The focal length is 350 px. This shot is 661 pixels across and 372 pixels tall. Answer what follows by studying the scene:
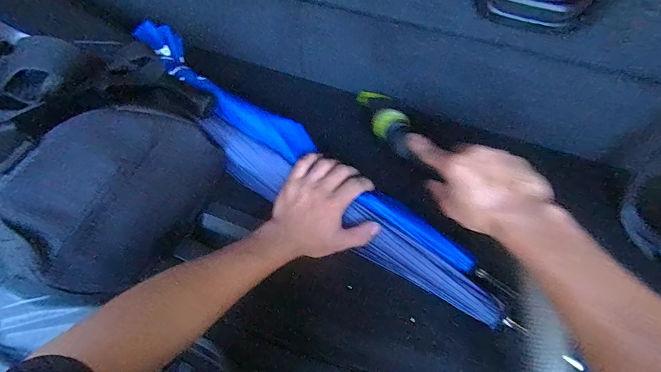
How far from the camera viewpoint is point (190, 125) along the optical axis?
1.331 ft

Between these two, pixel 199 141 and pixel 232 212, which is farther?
pixel 232 212

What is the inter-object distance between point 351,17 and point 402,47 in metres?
0.09

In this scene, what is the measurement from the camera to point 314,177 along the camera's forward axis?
43.6 centimetres

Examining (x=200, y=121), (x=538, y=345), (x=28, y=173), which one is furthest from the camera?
(x=200, y=121)

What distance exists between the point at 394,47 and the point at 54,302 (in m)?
0.58

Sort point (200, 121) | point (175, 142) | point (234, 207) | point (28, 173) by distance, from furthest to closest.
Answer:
point (234, 207) → point (200, 121) → point (175, 142) → point (28, 173)

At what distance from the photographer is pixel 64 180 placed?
330 millimetres

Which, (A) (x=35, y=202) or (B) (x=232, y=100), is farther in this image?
(B) (x=232, y=100)

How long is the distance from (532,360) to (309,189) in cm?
29.0

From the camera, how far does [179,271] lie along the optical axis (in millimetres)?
335

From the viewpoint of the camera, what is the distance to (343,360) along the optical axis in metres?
0.42

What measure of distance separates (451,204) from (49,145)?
0.39 meters

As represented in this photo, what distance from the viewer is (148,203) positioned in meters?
0.41

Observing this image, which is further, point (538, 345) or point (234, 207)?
point (234, 207)

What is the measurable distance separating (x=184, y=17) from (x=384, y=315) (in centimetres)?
55.6

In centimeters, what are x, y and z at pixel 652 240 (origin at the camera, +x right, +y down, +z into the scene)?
(40.7, 6.9, 45.0)

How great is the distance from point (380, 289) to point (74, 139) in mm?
379

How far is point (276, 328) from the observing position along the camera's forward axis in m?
0.43

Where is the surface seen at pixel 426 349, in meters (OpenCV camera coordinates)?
(0.112, 0.192, 0.413)

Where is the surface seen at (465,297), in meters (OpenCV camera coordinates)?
(0.159, 0.132, 0.417)

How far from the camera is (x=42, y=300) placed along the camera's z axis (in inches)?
16.20

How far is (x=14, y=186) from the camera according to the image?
307 millimetres
